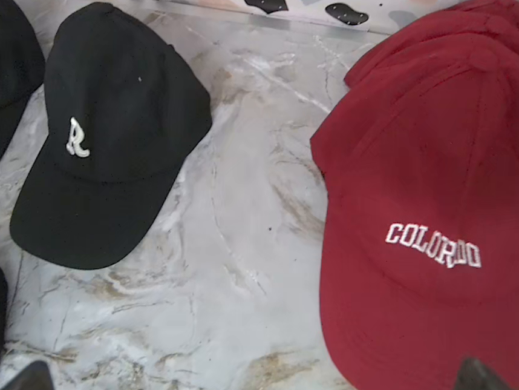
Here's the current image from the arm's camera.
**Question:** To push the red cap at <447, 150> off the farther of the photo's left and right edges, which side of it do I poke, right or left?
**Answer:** Right

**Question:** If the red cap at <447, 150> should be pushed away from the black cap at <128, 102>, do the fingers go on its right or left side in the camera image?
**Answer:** Left

